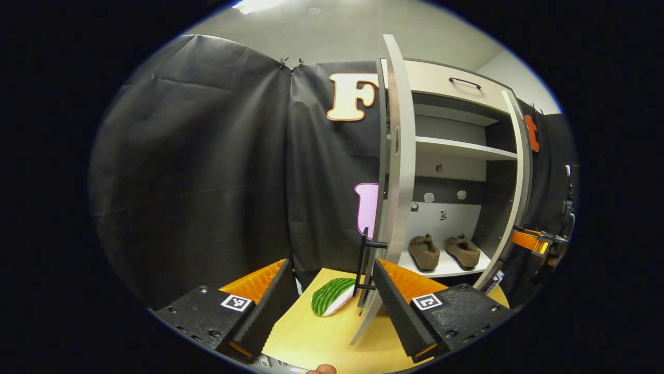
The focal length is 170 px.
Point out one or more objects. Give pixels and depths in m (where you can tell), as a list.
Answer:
- wooden table (316,337)
- shoe cabinet (456,150)
- striped green watermelon-slice toy (332,295): 0.511 m

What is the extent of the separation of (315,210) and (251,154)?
0.390 metres

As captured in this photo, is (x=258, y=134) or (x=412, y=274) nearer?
(x=412, y=274)

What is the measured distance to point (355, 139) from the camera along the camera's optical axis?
0.668 m

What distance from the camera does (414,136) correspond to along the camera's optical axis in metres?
0.140

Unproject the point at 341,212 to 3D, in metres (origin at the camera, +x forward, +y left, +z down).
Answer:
(0.731, -0.042, 0.117)

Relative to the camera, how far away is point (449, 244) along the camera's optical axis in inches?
19.31

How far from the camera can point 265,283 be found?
0.093 meters

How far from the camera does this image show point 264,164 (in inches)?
23.34

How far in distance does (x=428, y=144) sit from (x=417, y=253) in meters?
0.387

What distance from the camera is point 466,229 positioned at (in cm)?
57.0

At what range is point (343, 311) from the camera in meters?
0.517

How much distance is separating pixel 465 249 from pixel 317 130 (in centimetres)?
81.9

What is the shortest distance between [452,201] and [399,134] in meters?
0.627

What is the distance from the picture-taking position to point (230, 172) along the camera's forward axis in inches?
17.83

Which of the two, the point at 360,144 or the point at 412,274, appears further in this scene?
the point at 360,144

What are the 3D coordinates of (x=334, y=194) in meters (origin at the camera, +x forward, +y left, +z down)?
(0.720, -0.012, 0.024)

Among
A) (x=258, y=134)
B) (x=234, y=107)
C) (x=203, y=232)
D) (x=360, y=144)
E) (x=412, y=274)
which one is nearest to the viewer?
(x=412, y=274)
